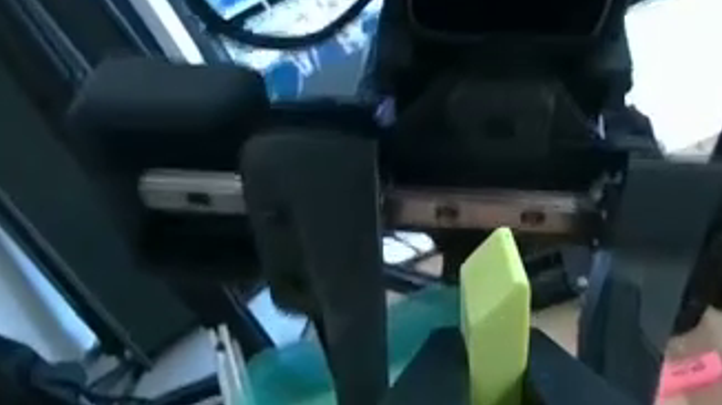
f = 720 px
The scene depth at the spot at (286, 167) is 0.160 metres.
Looking through the camera, the spot at (530, 395) is about 0.083 metres away.
The distance from the spot at (561, 147) to the spot at (125, 45) is 2.880 metres.
The estimated distance from the spot at (641, 153) to the spot at (27, 324) is 3.334 metres.
Measured from the camera, the spot at (125, 45) is 2.823 metres away.
Along the camera's viewing axis, the spot at (641, 153) is 0.148 metres out.
Between the spot at (561, 147) and the spot at (69, 322), the object deeper in the scene is the spot at (69, 322).
A straight line from the spot at (286, 167) to the spot at (69, 322) would be 3.278 metres long.
